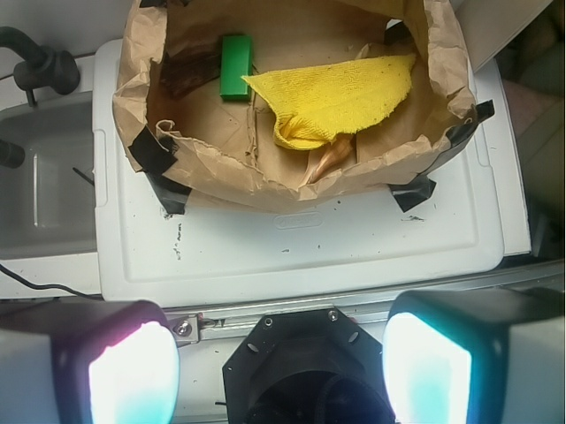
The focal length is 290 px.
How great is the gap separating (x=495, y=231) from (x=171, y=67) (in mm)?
366

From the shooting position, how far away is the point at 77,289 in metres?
0.287

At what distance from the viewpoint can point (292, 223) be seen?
0.933 feet

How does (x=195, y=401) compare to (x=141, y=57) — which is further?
(x=195, y=401)

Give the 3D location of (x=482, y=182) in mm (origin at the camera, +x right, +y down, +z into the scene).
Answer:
(217, -35, 283)

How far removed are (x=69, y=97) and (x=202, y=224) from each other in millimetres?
212

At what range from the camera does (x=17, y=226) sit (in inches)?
11.72

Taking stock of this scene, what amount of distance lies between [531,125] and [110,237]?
0.571 meters

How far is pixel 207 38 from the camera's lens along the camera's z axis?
0.945 feet

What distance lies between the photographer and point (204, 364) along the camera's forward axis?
0.900ft

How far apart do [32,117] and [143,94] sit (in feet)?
0.771

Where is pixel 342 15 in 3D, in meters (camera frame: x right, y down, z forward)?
(0.074, -0.202, 0.280)

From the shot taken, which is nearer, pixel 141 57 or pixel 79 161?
pixel 141 57

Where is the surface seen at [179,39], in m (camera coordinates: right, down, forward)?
(-0.086, -0.171, 0.271)

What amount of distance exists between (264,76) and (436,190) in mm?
199

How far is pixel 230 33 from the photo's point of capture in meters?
0.289

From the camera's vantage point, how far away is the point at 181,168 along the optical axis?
7.04 inches

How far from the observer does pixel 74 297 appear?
285 millimetres

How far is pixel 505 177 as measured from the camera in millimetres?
286

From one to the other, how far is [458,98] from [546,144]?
0.342 m
